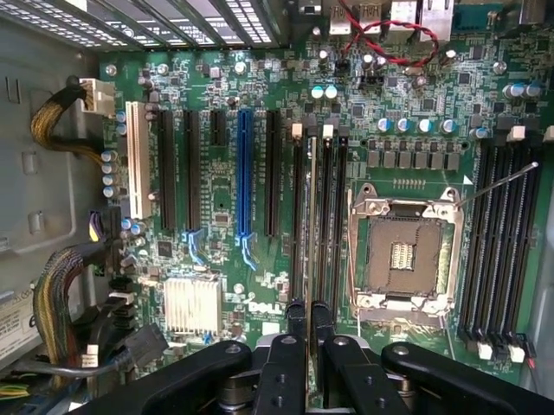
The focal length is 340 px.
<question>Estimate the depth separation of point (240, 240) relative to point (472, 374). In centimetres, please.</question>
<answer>16.6 centimeters</answer>
